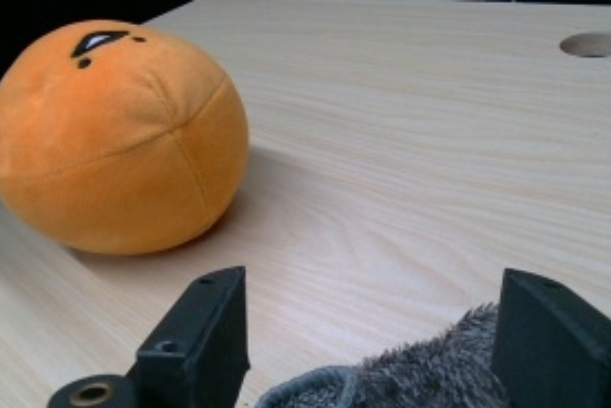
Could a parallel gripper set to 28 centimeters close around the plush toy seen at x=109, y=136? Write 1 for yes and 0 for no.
1
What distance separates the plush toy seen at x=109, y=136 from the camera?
20.3 centimeters or so.
